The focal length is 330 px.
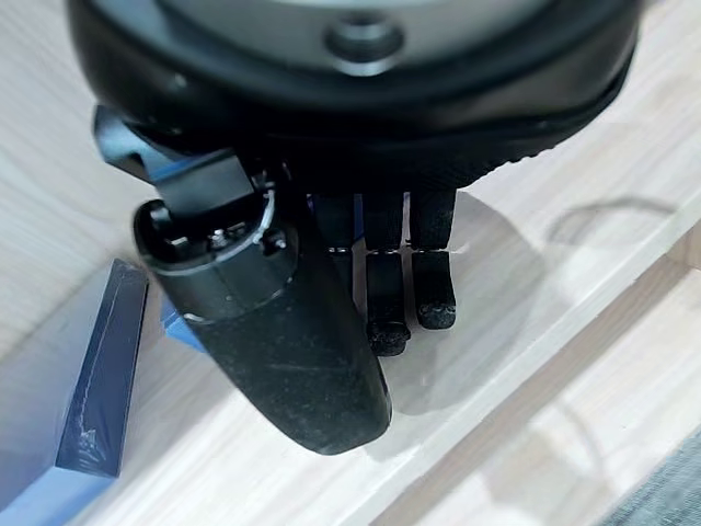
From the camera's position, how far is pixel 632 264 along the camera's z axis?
0.131 meters

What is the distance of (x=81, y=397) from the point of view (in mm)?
209

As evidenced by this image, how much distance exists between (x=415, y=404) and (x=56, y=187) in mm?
372

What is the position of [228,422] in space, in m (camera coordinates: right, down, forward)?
(-0.068, 0.083, 0.187)

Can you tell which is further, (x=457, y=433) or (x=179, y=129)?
(x=457, y=433)

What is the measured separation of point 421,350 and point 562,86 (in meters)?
0.124

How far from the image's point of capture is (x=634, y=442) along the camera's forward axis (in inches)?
4.14

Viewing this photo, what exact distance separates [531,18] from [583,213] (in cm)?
14.3

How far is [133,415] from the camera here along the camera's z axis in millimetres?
230

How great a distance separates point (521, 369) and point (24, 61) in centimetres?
41.5

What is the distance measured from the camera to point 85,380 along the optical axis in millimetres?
219

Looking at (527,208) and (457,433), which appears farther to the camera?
(527,208)

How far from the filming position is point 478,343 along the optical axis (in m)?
0.146

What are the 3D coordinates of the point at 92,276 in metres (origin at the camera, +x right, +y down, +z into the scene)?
(-0.271, 0.003, 0.352)

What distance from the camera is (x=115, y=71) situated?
4.6 centimetres

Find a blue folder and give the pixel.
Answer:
(77, 384)

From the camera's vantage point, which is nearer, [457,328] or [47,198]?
[457,328]

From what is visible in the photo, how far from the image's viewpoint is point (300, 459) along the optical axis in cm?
15.4
